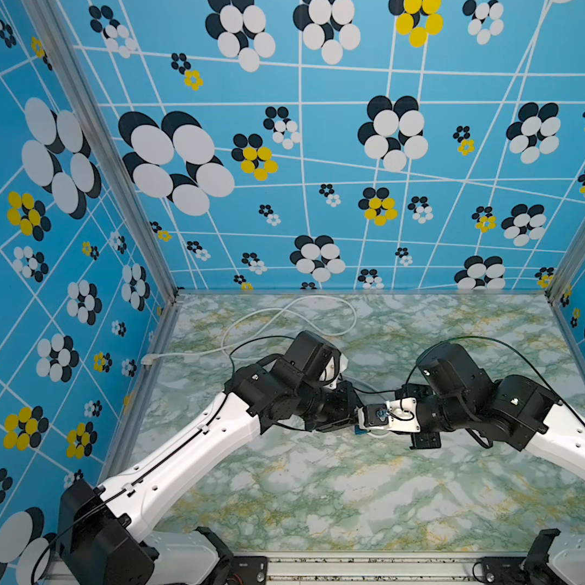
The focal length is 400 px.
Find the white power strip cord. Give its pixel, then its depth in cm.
(147, 360), 108.5 cm
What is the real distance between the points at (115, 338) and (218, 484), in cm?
44.9
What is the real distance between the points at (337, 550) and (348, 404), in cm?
34.9
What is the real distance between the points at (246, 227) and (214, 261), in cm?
16.2
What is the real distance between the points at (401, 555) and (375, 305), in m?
0.658
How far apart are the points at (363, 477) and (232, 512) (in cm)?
28.4
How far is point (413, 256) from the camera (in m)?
1.180
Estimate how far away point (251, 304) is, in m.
1.202
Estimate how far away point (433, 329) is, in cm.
114.3
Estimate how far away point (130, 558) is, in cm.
41.1
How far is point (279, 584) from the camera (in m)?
0.752
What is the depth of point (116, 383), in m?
1.051
